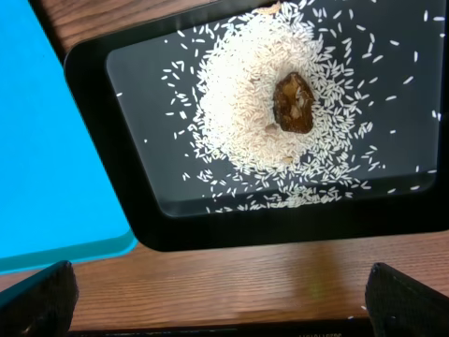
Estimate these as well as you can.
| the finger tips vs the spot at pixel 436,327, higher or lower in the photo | higher |
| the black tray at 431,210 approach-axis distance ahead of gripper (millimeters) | 135 |
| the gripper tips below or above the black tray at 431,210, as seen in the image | below |
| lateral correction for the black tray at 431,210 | right |
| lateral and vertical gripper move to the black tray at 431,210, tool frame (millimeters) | right by 169, down by 61 |
